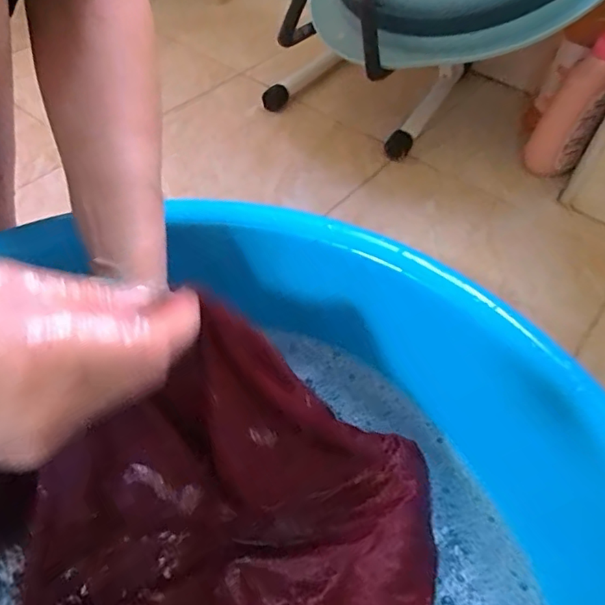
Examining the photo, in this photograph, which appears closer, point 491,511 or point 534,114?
point 491,511

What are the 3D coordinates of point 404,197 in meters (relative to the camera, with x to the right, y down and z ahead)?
(0.129, -0.138, 0.702)

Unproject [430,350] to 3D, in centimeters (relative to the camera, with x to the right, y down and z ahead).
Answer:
(8.7, 3.1, 39.2)

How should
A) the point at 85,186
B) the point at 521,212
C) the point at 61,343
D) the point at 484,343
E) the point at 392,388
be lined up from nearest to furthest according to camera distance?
the point at 61,343 < the point at 85,186 < the point at 484,343 < the point at 392,388 < the point at 521,212

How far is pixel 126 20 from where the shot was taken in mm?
309

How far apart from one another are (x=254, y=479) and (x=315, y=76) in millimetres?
738

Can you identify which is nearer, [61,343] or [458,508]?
[61,343]

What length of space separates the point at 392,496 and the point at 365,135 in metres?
0.576

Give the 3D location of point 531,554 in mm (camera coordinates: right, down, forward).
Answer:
(136, 149, 358)

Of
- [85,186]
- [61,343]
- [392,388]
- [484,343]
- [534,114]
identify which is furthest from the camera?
[534,114]

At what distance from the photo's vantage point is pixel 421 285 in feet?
1.234

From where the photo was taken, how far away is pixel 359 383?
0.429 metres

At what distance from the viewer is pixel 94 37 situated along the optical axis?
300mm

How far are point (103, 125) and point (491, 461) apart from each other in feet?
1.062

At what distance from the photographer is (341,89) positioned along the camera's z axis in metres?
0.846

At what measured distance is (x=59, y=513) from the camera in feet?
0.942

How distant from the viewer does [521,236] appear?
66.4cm

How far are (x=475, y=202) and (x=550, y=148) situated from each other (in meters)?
0.131

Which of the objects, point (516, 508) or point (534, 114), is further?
point (534, 114)

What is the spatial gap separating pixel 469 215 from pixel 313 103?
0.312 m

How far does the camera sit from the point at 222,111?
783 millimetres

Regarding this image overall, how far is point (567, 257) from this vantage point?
643mm

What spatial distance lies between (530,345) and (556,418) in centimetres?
4.3
